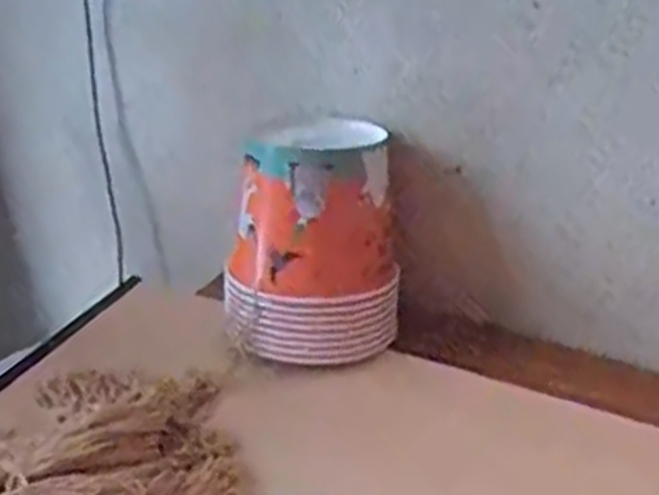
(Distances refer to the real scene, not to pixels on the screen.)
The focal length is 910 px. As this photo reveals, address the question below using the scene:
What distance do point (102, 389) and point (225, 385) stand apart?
109mm

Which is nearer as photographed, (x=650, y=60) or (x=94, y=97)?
(x=650, y=60)

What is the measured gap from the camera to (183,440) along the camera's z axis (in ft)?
2.260

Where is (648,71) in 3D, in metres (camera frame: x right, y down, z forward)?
(0.264, -0.145, 0.755)

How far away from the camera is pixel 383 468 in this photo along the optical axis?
78.7 cm

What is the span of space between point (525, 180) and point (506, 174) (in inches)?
0.73

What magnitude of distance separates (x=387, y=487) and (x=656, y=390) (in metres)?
0.236

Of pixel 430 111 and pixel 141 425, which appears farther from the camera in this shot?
pixel 430 111

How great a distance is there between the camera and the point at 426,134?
2.806ft

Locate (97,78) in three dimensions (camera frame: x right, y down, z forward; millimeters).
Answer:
(-270, -197, 1054)

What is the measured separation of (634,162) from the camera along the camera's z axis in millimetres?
773

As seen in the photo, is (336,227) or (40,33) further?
(40,33)

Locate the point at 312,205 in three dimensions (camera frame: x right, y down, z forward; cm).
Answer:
(-1.4, -3.5, 76.6)

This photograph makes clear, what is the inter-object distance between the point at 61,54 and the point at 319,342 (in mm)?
477

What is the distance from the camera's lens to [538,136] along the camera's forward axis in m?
0.811

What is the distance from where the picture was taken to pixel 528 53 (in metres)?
0.798

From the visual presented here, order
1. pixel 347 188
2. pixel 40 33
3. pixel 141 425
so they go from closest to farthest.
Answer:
pixel 141 425 < pixel 347 188 < pixel 40 33

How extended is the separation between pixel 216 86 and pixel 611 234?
20.59 inches

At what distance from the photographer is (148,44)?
3.501 ft

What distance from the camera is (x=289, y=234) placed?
792mm

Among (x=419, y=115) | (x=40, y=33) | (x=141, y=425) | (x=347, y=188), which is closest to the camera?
(x=141, y=425)

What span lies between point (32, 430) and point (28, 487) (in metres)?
0.178

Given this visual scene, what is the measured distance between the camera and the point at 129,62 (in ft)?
3.503
